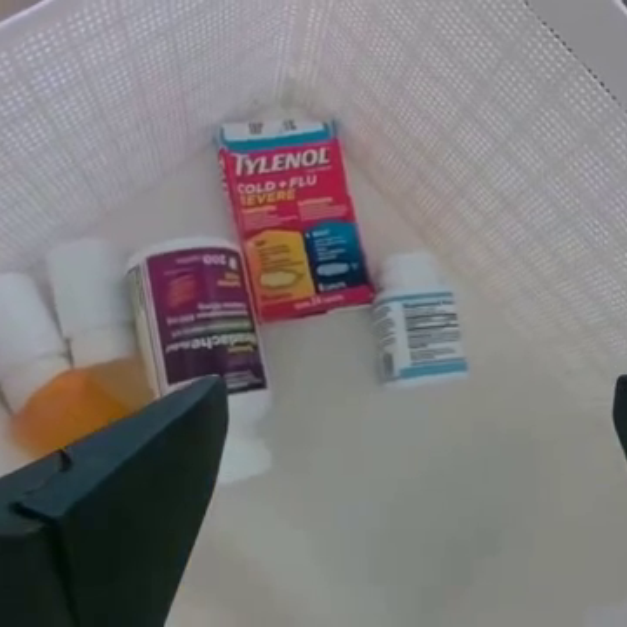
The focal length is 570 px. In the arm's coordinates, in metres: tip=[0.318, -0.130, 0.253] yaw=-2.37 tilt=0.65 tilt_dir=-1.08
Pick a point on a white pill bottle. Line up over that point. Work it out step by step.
White pill bottle: at (187, 272)
Where the gripper would land: (316, 451)
Gap right in the picture: about -0.077 m
Gap up in the picture: about 0.089 m
Picture right, in the arm's axes = (cos(yaw), sin(yaw)) = (cos(-2.37), sin(-2.37)) = (-0.717, -0.697)
Picture up, in the arm's axes = (-sin(yaw), cos(yaw)) = (0.697, -0.717)
Move = gap right * picture right + gap up * picture up = -0.077 * (-0.717, -0.697) + 0.089 * (0.697, -0.717) = (0.117, -0.010) m
Target = tip + move = (0.318, -0.130) + (0.117, -0.010) = (0.435, -0.140) m
Distance to move = sqrt(0.117^2 + (-0.010)^2) = 0.117 m
Lined up before moving (within 0.02 m)? 0.117 >= 0.02, so no
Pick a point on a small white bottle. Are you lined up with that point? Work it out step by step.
Small white bottle: at (415, 316)
Where the gripper would land: (316, 451)
Gap right in the picture: about 0.058 m
Gap up in the picture: about 0.084 m
Picture right, in the arm's axes = (cos(yaw), sin(yaw)) = (cos(-2.37), sin(-2.37)) = (-0.717, -0.697)
Picture up, in the arm's axes = (-sin(yaw), cos(yaw)) = (0.697, -0.717)
Move = gap right * picture right + gap up * picture up = 0.058 * (-0.717, -0.697) + 0.084 * (0.697, -0.717) = (0.017, -0.101) m
Target = tip + move = (0.318, -0.130) + (0.017, -0.101) = (0.335, -0.231) m
Distance to move = sqrt(0.017^2 + (-0.101)^2) = 0.102 m
Lined up (within 0.02 m)? 0.102 >= 0.02, so no
